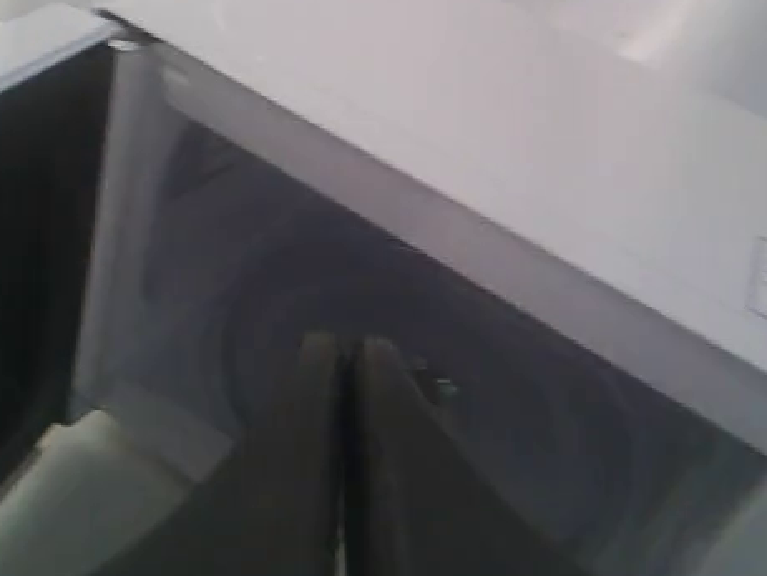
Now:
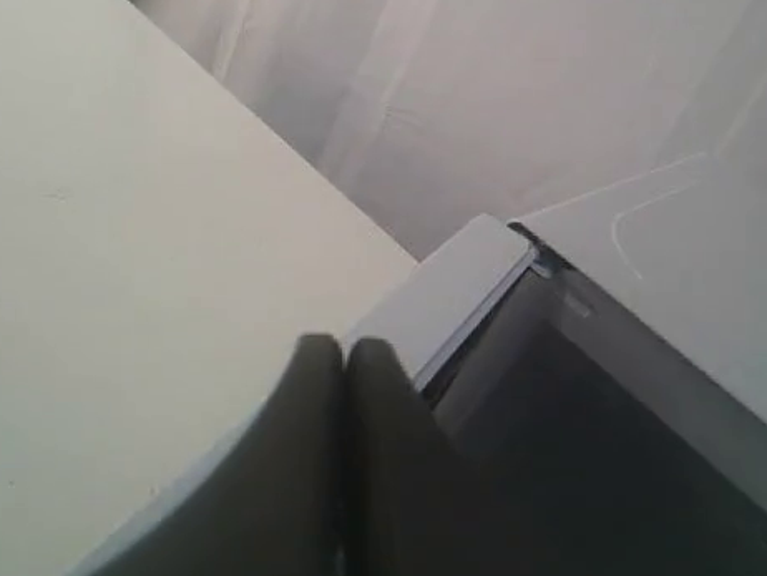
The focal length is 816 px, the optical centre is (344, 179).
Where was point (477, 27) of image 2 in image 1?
out of view
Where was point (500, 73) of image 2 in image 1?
out of view
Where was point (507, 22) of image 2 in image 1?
out of view
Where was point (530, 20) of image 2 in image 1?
out of view
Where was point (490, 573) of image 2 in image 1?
on the gripper
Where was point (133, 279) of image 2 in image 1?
out of view
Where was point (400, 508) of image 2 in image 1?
on the gripper
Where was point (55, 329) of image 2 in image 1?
out of view
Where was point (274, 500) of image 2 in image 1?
on the gripper
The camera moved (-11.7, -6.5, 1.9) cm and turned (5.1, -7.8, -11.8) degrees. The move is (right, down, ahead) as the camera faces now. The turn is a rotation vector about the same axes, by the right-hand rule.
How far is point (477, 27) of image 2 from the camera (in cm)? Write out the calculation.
Same point in image 1: out of view, so can't triangulate
Depth ≈ 77.5 cm
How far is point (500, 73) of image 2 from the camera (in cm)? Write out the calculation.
Same point in image 1: out of view, so can't triangulate
Depth ≈ 76.6 cm
